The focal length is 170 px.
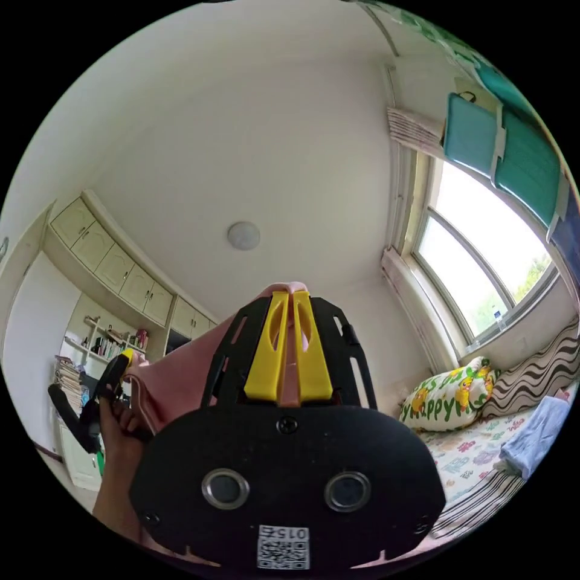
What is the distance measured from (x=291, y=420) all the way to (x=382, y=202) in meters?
2.367

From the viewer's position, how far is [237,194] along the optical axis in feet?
4.936

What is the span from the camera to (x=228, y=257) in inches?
82.95

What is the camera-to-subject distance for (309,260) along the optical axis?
236.8cm

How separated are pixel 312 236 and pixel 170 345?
2.672 meters

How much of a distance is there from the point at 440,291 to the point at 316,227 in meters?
1.805

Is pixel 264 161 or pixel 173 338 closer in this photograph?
pixel 264 161

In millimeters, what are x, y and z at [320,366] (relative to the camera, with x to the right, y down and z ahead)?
(12, 31, 68)

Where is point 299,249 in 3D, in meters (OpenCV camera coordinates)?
(0.107, -0.587, 2.184)

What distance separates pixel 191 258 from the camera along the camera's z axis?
1.989 metres

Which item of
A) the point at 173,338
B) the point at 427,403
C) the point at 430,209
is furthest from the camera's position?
the point at 173,338

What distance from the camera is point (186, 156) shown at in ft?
3.561

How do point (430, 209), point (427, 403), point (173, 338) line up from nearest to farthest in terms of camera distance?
point (427, 403)
point (430, 209)
point (173, 338)

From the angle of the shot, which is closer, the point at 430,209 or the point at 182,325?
the point at 430,209

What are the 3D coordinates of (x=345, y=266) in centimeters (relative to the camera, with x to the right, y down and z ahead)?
(84.4, -42.7, 256.1)

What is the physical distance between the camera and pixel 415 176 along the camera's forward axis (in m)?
1.296

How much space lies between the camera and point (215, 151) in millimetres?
1127

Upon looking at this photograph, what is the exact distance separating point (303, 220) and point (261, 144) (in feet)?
3.098

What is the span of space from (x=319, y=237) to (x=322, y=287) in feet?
3.291

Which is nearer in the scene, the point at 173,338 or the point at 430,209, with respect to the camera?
the point at 430,209

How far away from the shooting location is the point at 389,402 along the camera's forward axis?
5.899 feet

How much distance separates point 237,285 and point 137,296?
1461 millimetres

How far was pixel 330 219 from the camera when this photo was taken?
1.893 m
